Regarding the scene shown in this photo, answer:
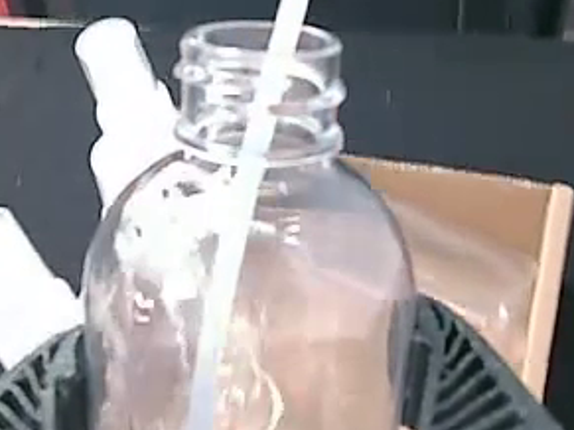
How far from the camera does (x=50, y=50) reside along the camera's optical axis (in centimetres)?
45.6

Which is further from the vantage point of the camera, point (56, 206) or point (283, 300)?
point (56, 206)

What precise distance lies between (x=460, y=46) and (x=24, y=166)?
0.684 feet

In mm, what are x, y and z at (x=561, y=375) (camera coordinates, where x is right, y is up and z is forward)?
(94, -55, 312)

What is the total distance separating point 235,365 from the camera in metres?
0.117

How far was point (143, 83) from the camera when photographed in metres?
0.233

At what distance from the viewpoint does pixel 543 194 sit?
30.3cm

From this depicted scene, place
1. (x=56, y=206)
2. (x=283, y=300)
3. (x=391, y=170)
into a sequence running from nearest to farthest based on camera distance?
(x=283, y=300), (x=391, y=170), (x=56, y=206)

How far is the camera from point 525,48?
404mm

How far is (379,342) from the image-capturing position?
12.1 centimetres

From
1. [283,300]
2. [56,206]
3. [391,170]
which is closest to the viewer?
[283,300]

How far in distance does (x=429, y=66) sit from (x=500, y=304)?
0.437 ft

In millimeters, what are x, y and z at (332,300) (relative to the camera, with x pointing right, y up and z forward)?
(6, -11, 117)

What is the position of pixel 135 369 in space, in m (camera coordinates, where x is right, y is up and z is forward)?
(-0.020, -0.021, 0.120)

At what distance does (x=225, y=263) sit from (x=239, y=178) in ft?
0.036

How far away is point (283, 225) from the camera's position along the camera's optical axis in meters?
0.116

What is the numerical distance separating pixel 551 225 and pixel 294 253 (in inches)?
7.60

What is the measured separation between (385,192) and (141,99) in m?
0.129

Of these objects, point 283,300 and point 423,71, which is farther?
point 423,71

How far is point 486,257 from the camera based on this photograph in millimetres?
333

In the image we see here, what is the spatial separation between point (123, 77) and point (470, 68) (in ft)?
0.709

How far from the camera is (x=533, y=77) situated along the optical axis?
393mm
